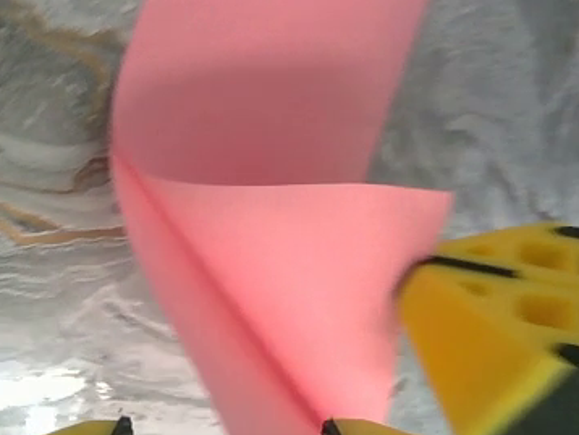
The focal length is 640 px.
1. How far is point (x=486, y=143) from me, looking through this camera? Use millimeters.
~255 mm
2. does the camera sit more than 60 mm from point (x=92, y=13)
Yes
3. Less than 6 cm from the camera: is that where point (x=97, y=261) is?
No
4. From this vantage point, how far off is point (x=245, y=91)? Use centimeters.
~16.1 cm
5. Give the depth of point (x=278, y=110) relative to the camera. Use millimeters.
~171 mm
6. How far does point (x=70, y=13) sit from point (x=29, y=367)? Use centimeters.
~7.6 cm
